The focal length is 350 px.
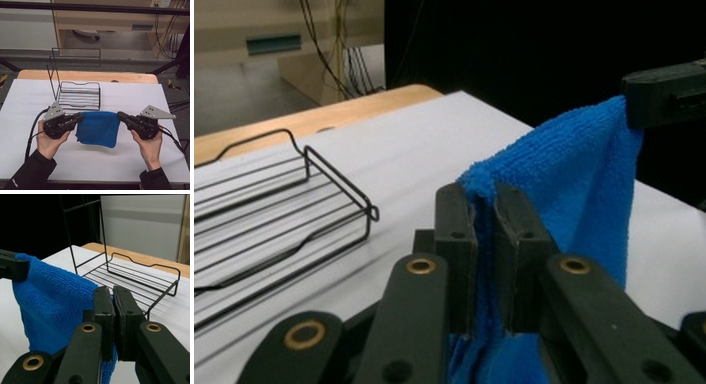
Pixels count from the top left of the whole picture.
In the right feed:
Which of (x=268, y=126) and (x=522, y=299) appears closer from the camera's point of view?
(x=522, y=299)

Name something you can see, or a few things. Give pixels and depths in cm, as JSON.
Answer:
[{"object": "fabric", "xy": [574, 175], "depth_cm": 14.9}]

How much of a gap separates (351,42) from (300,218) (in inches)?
55.95

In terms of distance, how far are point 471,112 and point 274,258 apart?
0.39 meters

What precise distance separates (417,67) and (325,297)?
1.32 metres

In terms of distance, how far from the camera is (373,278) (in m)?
0.29

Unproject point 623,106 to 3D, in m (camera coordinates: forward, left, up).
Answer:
(0.175, -0.087, 0.043)

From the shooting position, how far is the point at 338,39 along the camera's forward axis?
1.47 m

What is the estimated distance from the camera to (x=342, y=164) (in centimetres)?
40.7

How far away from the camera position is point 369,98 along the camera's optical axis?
0.59 meters

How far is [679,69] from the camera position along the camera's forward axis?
17.7 cm

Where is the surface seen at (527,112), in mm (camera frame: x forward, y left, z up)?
(1301, -289, 296)

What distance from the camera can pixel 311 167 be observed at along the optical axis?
1.283 feet

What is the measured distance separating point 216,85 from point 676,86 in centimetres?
209.7

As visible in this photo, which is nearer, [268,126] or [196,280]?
[196,280]

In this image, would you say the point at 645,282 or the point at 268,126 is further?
the point at 268,126

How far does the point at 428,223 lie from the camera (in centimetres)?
34.9

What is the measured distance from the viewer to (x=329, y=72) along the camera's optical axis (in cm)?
155.7
